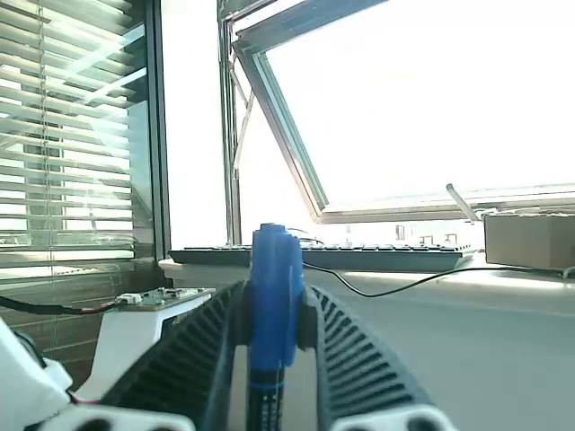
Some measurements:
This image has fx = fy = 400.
Camera-to-pixel column 475, row 116 range?
=> Roughly 738 mm.
Pixel column 360, row 223 or pixel column 495, row 127: which one is nearer the camera?
=> Pixel column 495, row 127.
what is distance of pixel column 37, row 38 to the camera
=> Roughly 619 mm.
If you measured straight from pixel column 37, row 38 to pixel column 495, row 127 with a ruler, what would you get?
=> Roughly 769 mm.
Work out which of pixel column 321, row 354 and pixel column 35, row 88 is closer to the camera.
=> Pixel column 321, row 354.
Distance of pixel column 340, row 78 from the lens?
=> Roughly 849 mm.
